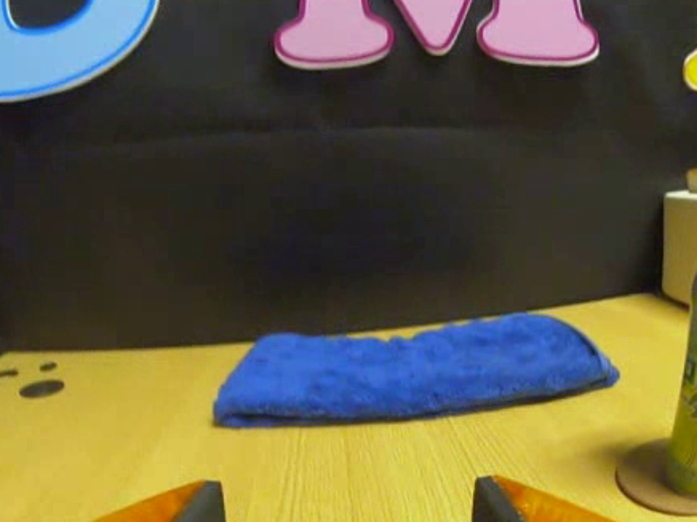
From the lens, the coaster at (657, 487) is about 24.7 centimeters away.
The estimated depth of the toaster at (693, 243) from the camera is 55.3 centimeters.
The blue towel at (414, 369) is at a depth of 44.6 centimeters.
